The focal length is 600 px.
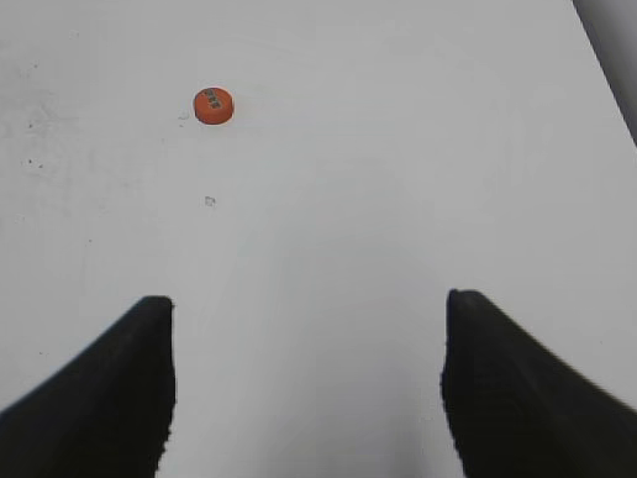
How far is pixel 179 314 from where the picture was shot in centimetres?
36.1

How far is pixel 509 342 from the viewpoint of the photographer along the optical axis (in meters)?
0.10

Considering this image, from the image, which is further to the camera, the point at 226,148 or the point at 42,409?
the point at 226,148

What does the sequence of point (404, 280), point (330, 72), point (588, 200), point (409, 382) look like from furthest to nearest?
point (330, 72), point (588, 200), point (404, 280), point (409, 382)

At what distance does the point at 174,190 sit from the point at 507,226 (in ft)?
0.74

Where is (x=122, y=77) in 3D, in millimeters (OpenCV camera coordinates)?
(-154, -127, 474)

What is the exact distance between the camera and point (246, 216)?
40.3cm

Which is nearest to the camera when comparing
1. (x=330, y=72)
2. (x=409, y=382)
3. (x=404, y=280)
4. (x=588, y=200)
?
(x=409, y=382)

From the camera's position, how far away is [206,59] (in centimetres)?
49.0

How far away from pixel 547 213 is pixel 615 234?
4.5cm

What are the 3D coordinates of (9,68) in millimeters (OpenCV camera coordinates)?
(-243, -134, 475)

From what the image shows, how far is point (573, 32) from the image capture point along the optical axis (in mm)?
531

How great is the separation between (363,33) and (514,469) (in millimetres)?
478

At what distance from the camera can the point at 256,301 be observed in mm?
368

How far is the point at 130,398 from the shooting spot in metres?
0.09

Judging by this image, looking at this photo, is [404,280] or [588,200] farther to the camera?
[588,200]

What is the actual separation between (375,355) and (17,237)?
9.27 inches

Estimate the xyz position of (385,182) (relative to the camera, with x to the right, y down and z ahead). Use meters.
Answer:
(0.048, -0.040, 0.426)

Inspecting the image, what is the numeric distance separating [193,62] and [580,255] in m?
0.33

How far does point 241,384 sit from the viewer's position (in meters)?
0.34

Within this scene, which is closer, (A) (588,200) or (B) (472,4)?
(A) (588,200)

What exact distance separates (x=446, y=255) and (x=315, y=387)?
12.3 centimetres

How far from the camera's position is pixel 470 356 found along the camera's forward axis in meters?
0.10
